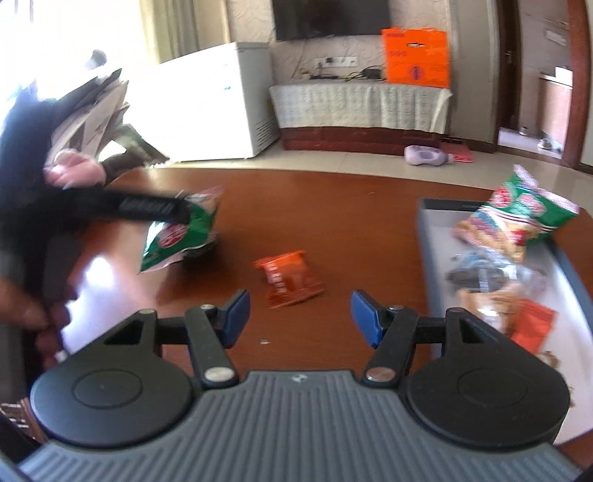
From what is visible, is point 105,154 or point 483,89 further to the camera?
point 483,89

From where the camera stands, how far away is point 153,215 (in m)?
0.160

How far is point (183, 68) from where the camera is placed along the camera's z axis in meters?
1.625

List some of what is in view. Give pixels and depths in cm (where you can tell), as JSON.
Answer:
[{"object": "green bag", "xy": [182, 230]}, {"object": "orange box", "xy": [417, 58], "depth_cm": 133.2}, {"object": "blue-grey tray", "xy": [426, 260]}]

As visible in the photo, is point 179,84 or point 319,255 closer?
point 319,255

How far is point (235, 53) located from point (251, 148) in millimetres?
698

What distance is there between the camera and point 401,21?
1.509m

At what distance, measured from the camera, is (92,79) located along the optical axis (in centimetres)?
80.2

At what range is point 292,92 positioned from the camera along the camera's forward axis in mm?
1759

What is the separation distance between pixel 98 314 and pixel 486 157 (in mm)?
2273

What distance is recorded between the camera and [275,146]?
2.147 meters

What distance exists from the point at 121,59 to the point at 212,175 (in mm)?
1954

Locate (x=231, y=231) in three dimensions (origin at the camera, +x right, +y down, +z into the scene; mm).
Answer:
(-102, 3, 388)

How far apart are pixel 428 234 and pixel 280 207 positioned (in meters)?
0.238

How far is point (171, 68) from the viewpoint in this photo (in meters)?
1.643

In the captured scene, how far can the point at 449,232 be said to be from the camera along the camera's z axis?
31.4 cm

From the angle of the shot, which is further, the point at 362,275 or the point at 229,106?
the point at 229,106

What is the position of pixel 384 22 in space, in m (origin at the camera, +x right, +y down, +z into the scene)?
(0.597, -1.506, 1.519)
